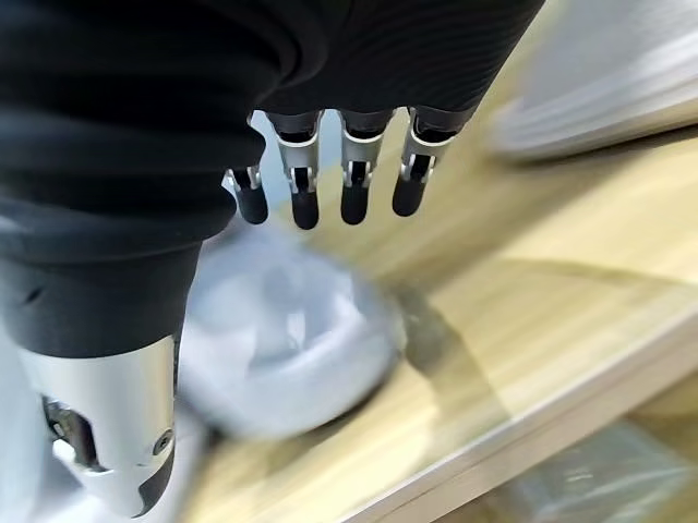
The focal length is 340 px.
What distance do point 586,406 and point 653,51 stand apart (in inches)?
7.46

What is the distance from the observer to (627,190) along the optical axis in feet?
0.497

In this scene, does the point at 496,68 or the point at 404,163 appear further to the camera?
the point at 404,163

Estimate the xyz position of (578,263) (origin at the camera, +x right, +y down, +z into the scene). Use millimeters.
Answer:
(97, -6, 137)

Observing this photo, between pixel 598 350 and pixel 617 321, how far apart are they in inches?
0.49

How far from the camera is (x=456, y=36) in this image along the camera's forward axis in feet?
0.205

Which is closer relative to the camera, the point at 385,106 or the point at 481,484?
the point at 385,106

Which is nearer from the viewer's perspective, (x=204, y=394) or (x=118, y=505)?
(x=118, y=505)

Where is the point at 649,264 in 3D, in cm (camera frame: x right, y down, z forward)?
(10.7, -0.5, 11.6)

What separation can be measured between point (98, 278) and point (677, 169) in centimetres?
20.7

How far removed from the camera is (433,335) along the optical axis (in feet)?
0.521

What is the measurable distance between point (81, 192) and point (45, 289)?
1.7 cm

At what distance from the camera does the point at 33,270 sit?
50 millimetres

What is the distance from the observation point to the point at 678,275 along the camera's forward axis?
0.350 feet

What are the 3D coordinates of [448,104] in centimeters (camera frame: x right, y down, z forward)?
(2.8, -4.1, 8.2)

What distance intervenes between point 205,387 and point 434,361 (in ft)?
0.350

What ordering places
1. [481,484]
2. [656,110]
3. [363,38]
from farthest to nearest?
[656,110] > [481,484] > [363,38]

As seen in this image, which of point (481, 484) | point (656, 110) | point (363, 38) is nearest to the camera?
point (363, 38)

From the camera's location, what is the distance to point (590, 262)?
0.438ft

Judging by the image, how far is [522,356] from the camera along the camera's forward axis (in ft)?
0.394

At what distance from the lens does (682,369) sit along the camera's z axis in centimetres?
9.9

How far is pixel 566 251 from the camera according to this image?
5.75 inches
